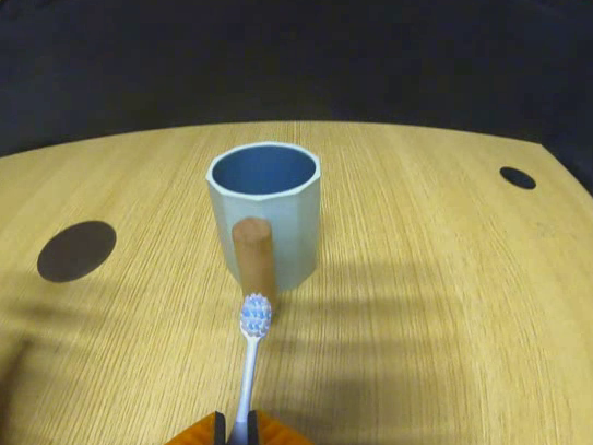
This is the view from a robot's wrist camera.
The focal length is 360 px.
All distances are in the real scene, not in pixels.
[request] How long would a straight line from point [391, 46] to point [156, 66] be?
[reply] About 348 mm.
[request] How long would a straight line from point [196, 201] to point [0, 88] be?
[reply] About 539 mm.
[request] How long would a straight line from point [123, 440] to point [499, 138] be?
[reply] About 681 mm.
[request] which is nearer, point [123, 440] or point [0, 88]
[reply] Point [123, 440].
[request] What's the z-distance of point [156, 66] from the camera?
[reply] About 466 mm.
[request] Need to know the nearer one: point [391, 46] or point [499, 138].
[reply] Point [391, 46].
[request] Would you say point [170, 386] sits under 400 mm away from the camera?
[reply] Yes.
